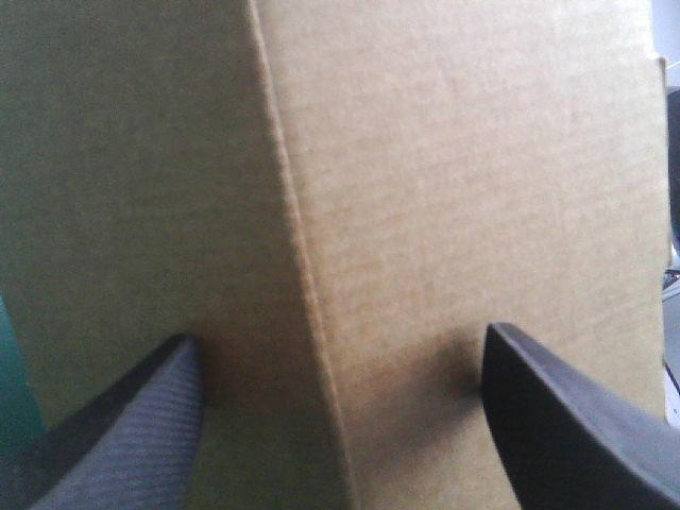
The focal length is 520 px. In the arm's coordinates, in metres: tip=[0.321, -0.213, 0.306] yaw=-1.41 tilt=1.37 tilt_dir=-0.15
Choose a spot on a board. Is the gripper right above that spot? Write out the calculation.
Board: at (425, 191)
Going straight down, the gripper lands at: (343, 366)
Offset right in the picture ≈ -0.017 m (measured in the arm's xy plane; from this camera angle, the point appears right of the landing spot)
Offset up in the picture ≈ 0.021 m
Picture right, in the arm's axes = (cos(yaw), sin(yaw)) = (cos(-1.41), sin(-1.41)) = (0.160, -0.987)
Picture up, in the arm's axes = (-sin(yaw), cos(yaw)) = (0.987, 0.160)
Move = offset right · picture right + offset up · picture up = -0.017 · (0.160, -0.987) + 0.021 · (0.987, 0.160) = (0.018, 0.020) m
Goal = tip + move = (0.321, -0.213) + (0.018, 0.020) = (0.339, -0.193) m
Distance to move = √(0.018² + 0.020²) = 0.027 m
Lined up (within 0.02 m)? 0.027 ≥ 0.02, so no
